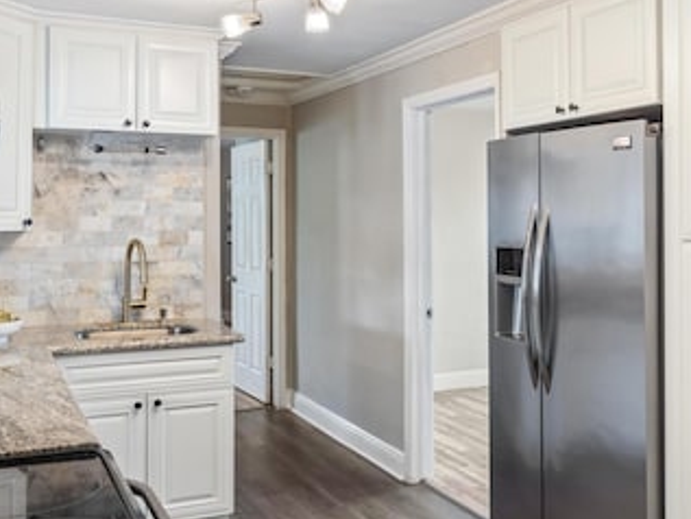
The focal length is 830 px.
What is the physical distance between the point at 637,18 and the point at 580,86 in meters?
0.34

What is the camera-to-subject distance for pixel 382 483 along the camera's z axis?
177 inches

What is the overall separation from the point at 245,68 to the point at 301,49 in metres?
0.73

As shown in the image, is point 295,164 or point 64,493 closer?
point 64,493

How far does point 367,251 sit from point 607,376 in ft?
7.37

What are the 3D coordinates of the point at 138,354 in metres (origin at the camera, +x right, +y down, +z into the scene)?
(-0.88, 0.40, 3.61)

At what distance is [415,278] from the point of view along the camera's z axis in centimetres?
447

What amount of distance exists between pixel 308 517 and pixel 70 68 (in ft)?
7.77

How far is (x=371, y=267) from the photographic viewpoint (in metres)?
4.89

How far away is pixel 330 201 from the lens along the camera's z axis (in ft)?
17.8

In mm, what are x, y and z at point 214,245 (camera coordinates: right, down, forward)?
(-678, -79, 4375)

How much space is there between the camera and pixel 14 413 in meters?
2.13

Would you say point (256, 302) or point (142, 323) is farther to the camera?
point (256, 302)

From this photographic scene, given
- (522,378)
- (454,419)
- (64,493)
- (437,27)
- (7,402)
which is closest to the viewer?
(64,493)

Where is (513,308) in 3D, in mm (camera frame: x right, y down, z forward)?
(690, 198, 3398)

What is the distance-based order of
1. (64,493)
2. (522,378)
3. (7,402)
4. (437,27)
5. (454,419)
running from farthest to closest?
1. (454,419)
2. (437,27)
3. (522,378)
4. (7,402)
5. (64,493)

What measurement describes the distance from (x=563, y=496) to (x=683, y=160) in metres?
1.33

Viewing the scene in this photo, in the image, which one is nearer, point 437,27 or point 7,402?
point 7,402

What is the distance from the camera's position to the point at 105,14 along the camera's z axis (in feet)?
12.3

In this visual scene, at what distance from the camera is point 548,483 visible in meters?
3.21

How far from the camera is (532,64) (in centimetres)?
332

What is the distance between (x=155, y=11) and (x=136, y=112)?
509 mm

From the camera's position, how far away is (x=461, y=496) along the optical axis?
13.9 feet
